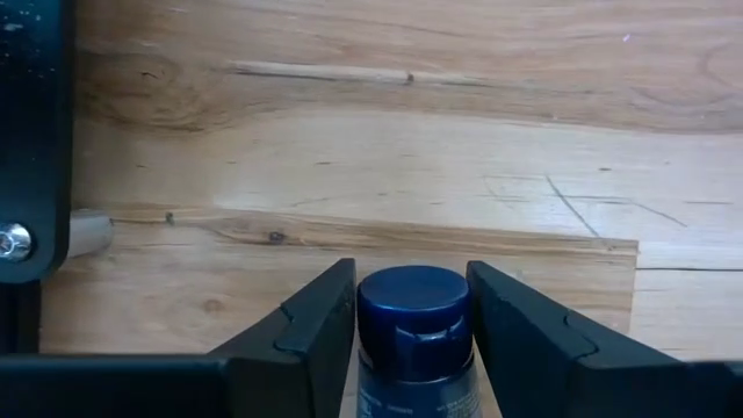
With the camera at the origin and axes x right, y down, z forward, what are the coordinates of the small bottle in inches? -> (0.4, 1.3, 3.2)
